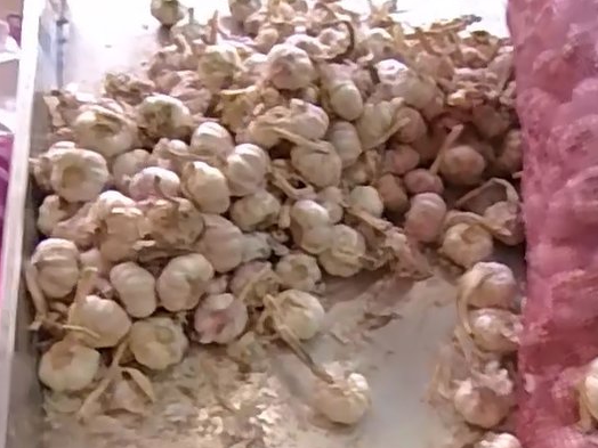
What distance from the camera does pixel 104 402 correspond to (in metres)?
0.558

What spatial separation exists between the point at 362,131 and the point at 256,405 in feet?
0.922

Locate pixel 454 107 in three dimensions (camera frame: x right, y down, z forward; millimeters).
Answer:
(159, -118, 713)

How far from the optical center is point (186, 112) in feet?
2.147

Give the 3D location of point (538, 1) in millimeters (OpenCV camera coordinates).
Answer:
(225, -208, 658)

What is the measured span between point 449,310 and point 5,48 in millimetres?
1908

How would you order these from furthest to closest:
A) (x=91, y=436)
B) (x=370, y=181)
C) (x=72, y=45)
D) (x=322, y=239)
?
(x=72, y=45) > (x=370, y=181) > (x=322, y=239) > (x=91, y=436)

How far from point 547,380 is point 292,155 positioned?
0.285m

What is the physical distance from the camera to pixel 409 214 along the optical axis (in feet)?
2.134

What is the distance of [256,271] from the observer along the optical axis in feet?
1.967

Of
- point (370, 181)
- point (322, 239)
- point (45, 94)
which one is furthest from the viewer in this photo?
point (45, 94)

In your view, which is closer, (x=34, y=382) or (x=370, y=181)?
(x=34, y=382)

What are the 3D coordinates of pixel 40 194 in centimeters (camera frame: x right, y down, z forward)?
(-22.5, -2.5, 64.2)

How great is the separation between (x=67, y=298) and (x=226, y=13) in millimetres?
525

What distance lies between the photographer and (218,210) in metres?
0.583

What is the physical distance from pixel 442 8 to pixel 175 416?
2.432 feet

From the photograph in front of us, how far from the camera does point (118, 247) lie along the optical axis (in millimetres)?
571

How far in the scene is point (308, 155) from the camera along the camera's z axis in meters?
0.623

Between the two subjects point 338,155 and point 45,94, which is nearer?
point 338,155

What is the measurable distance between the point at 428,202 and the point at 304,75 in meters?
0.161

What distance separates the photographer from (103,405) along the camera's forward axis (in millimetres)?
558

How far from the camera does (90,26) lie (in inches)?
46.05

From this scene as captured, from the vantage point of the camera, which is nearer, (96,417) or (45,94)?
(96,417)
